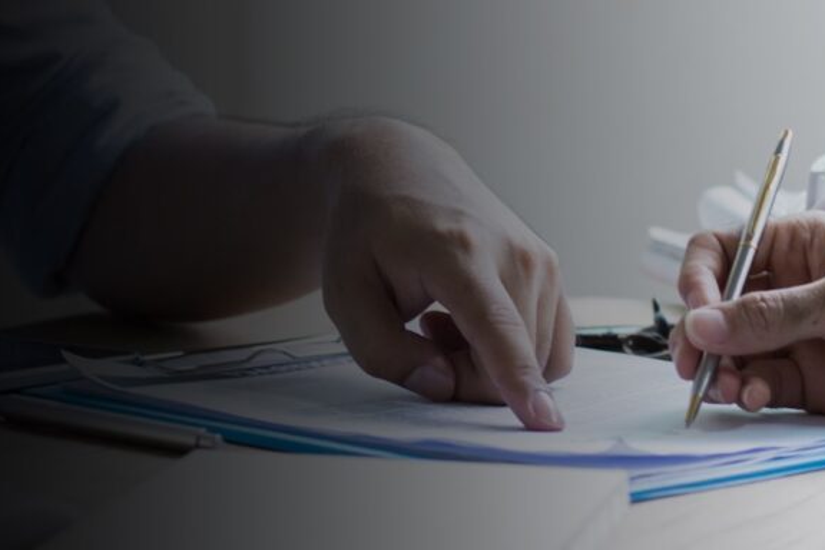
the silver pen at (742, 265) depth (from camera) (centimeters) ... 76.4
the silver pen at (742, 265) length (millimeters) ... 130
